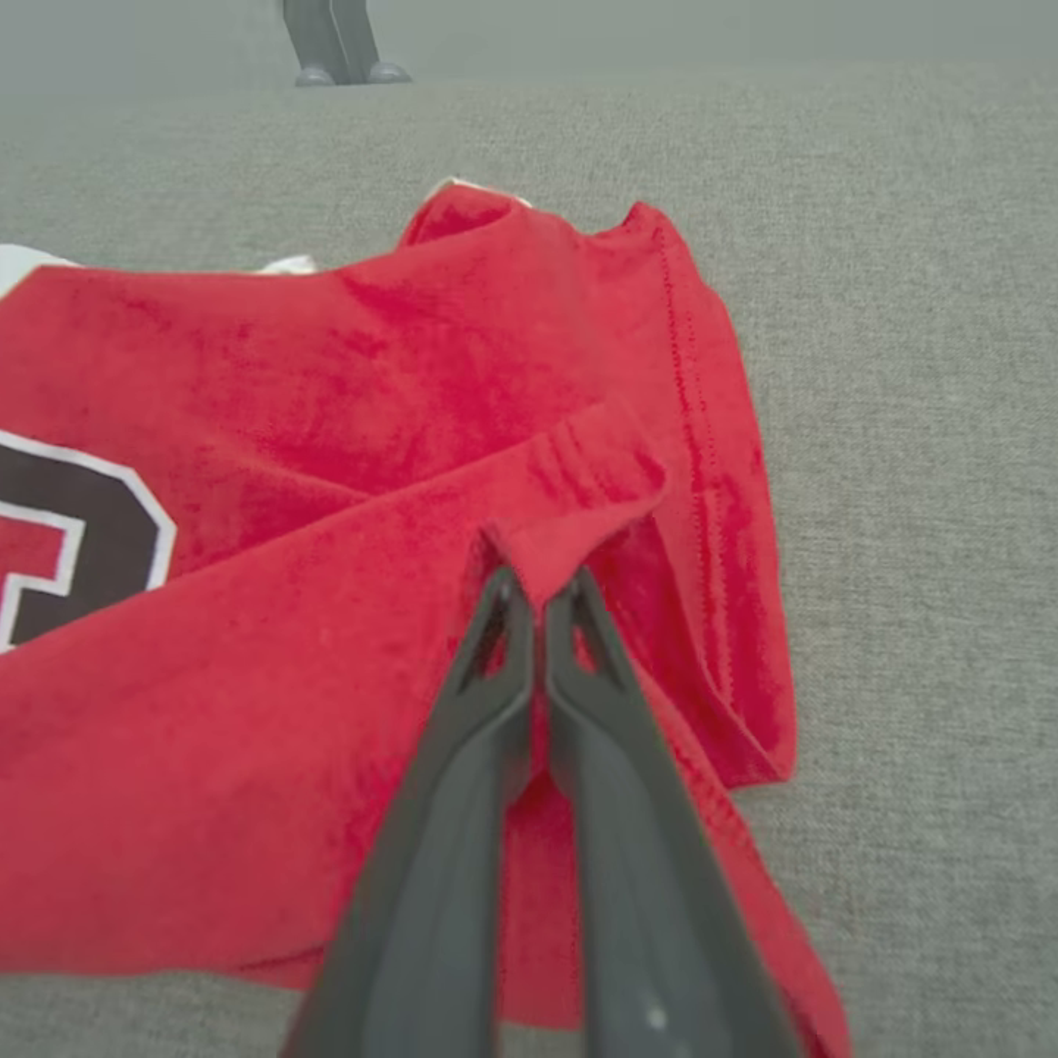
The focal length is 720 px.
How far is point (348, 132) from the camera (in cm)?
30.1
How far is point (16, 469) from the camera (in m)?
0.14
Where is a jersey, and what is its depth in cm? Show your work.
Position in the image: (37, 545)
Endpoints: (191, 967), (244, 275)
Size in pixels = sqrt((244 - 191)**2 + (967 - 275)**2) = 694 px
True size ~ 14.1 cm
Depth = focal length * true size / size in pixels = 720 * 14.1 / 694 = 14.6 cm
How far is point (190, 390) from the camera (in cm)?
15.4
